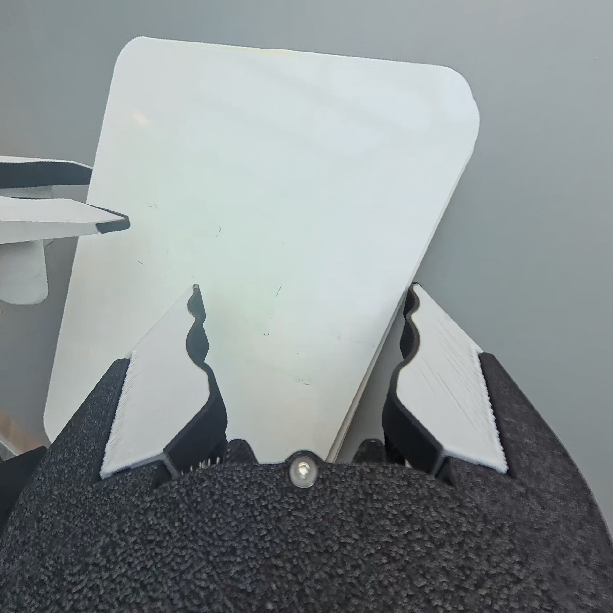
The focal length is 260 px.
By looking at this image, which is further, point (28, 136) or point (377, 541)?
point (28, 136)

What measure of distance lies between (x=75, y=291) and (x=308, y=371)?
198mm

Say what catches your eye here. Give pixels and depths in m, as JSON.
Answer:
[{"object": "board", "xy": [265, 182], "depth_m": 0.145}]

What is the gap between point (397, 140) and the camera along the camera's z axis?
0.122 metres

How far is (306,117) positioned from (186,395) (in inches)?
5.67

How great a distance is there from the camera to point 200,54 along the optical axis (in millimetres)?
151

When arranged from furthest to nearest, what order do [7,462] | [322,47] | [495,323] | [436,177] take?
[7,462]
[322,47]
[495,323]
[436,177]

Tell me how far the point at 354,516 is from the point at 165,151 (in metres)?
0.207

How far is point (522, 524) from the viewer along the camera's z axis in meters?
0.048

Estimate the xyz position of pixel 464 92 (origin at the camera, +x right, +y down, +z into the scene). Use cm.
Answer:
(6.9, -9.4, 11.2)

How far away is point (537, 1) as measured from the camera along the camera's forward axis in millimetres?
125

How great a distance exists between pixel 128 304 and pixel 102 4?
258 mm

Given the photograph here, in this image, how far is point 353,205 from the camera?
0.427ft

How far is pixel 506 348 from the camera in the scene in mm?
139

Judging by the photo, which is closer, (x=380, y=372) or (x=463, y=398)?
(x=463, y=398)

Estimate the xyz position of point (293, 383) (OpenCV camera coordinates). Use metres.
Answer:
(-0.007, 0.044, 0.147)

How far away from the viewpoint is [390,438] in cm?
7.5

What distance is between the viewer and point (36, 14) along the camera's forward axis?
24.4 centimetres
